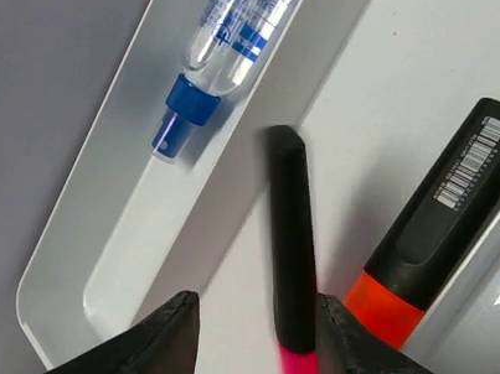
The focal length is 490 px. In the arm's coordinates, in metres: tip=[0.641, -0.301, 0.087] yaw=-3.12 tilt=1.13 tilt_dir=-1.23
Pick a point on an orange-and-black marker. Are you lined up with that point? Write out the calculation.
Orange-and-black marker: pixel (443, 222)
Going straight down, the gripper lands at: (341, 309)
Offset right in the picture ≈ 0.046 m
Offset up in the picture ≈ 0.028 m
Picture right, in the arm's axes = (cos(yaw), sin(yaw)) = (cos(-3.12), sin(-3.12)) = (-1.000, -0.022)
Picture up, in the arm's axes = (-sin(yaw), cos(yaw)) = (0.022, -1.000)
Move = offset right × picture right + offset up × picture up = 0.046 × (-1.000, -0.022) + 0.028 × (0.022, -1.000) = (-0.045, -0.029) m
New position = tip + move = (0.641, -0.301) + (-0.045, -0.029) = (0.596, -0.330) m
Length of the move = √((-0.045)² + (-0.029)²) = 0.054 m
Lined up (within 0.02 m)? 0.054 ≥ 0.02, so no
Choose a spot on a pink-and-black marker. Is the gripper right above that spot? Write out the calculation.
Pink-and-black marker: pixel (293, 259)
Going straight down, the gripper lands at: (341, 309)
Offset right in the picture ≈ 0.025 m (measured in the arm's xy plane; from this camera angle, the point appears left of the landing spot)
Offset up in the picture ≈ 0.010 m
Picture right, in the arm's axes = (cos(yaw), sin(yaw)) = (cos(-3.12), sin(-3.12)) = (-1.000, -0.022)
Picture up, in the arm's axes = (-sin(yaw), cos(yaw)) = (0.022, -1.000)
Move = offset right × picture right + offset up × picture up = 0.025 × (-1.000, -0.022) + 0.010 × (0.022, -1.000) = (-0.025, -0.011) m
New position = tip + move = (0.641, -0.301) + (-0.025, -0.011) = (0.616, -0.312) m
Length of the move = √((-0.025)² + (-0.011)²) = 0.027 m
Lined up (within 0.02 m)? 0.027 ≥ 0.02, so no
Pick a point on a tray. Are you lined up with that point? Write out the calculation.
Tray: pixel (60, 247)
Going straight down, the gripper lands at: (341, 309)
Offset right in the picture ≈ -0.156 m
Offset up in the picture ≈ 0.035 m
Picture right, in the arm's axes = (cos(yaw), sin(yaw)) = (cos(-3.12), sin(-3.12)) = (-1.000, -0.022)
Picture up, in the arm's axes = (-sin(yaw), cos(yaw)) = (0.022, -1.000)
Move = offset right × picture right + offset up × picture up = -0.156 × (-1.000, -0.022) + 0.035 × (0.022, -1.000) = (0.157, -0.032) m
New position = tip + move = (0.641, -0.301) + (0.157, -0.032) = (0.798, -0.333) m
Length of the move = √(0.157² + (-0.032)²) = 0.160 m
Lined up (within 0.02 m)? 0.160 ≥ 0.02, so no
